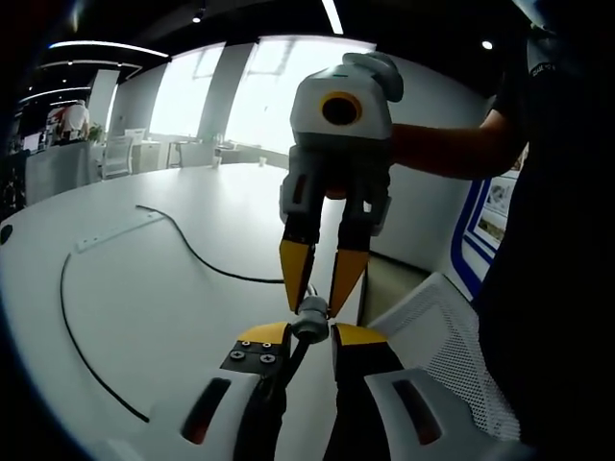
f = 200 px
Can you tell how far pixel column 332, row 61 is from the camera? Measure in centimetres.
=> 201.2 centimeters
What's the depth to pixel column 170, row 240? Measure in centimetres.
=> 40.7 centimeters
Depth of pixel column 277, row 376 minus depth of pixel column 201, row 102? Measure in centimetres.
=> -268.3 centimeters
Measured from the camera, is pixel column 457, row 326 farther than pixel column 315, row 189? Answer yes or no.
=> Yes
